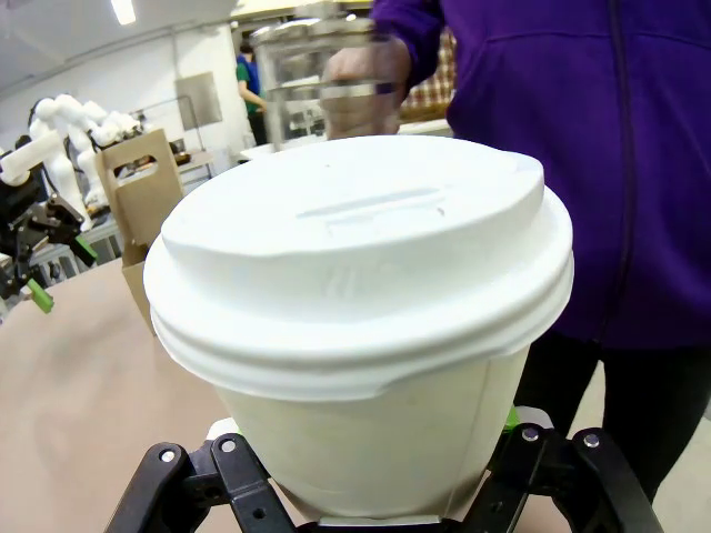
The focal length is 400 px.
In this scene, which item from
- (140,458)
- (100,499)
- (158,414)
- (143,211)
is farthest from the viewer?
(143,211)

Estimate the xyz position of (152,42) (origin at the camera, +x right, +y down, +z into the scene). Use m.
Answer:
(-3.116, -3.592, 4.961)

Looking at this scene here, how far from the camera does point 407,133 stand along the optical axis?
1.618 meters

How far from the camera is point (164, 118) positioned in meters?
5.460

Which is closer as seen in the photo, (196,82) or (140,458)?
(140,458)

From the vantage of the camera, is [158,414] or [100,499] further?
[158,414]

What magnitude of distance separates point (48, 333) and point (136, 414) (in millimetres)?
328

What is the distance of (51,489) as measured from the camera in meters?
0.237

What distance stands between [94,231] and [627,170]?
2.105 meters

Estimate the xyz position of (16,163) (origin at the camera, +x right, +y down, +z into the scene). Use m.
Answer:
(-0.322, -0.107, 0.276)

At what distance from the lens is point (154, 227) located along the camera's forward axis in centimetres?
48.2

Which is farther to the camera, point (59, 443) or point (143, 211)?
point (143, 211)

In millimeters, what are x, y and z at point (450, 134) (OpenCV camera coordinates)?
(409, -605, 1636)

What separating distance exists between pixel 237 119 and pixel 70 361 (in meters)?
6.323

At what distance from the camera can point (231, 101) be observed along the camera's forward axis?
19.137 ft

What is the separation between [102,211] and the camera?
207.0 centimetres

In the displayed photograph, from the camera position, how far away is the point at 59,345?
456mm

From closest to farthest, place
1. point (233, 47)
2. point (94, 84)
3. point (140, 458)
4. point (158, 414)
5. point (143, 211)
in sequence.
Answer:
1. point (140, 458)
2. point (158, 414)
3. point (143, 211)
4. point (94, 84)
5. point (233, 47)

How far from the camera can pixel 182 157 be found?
6.255ft

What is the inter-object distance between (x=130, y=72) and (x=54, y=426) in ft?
21.336

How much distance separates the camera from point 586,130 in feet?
0.886

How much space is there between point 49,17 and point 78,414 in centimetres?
486.7

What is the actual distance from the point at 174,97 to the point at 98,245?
14.767 ft
